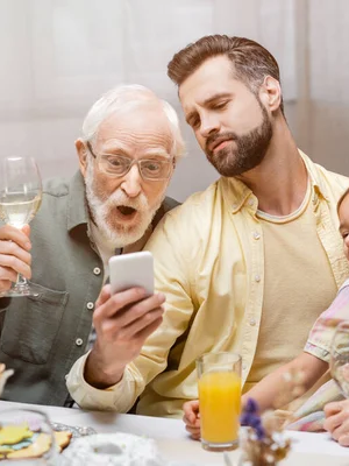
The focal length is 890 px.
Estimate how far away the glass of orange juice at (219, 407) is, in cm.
168.0
